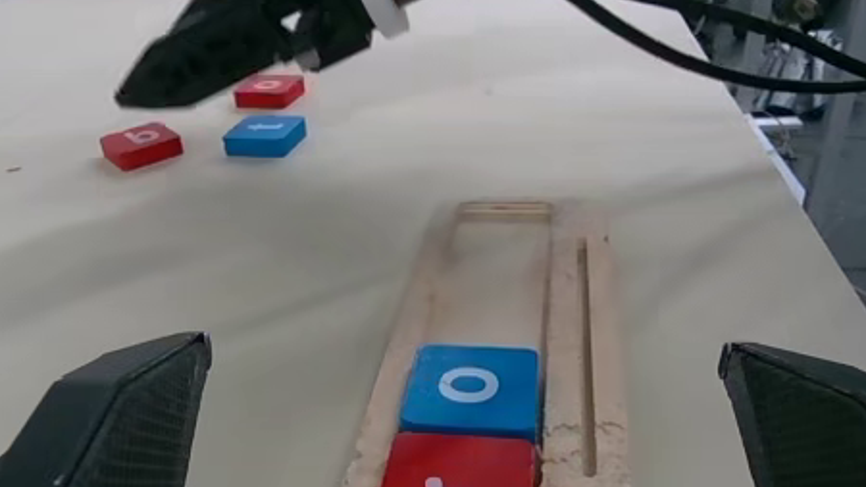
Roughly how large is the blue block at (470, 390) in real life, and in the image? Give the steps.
Actual size ≈ 3.0 cm
Edge pixels: (407, 385), (537, 396)
Size in pixels = √((537 − 407)² + (396 − 385)²) = 130 px
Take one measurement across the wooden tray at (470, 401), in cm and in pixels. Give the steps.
Actual size ≈ 5.7 cm
Edge pixels: (375, 391), (623, 419)
Size in pixels = √((623 − 375)² + (419 − 391)²) = 250 px
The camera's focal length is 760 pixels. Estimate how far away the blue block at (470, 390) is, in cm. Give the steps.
Distance = focal length × actual size / size in pixels = 760 × 3.0 / 130 = 17.5 cm
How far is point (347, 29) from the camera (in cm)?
26.7
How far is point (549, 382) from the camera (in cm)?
17.9
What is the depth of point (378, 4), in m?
0.26
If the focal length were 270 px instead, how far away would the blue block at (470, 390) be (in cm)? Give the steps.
Distance = focal length × actual size / size in pixels = 270 × 3.0 / 130 = 6.2 cm
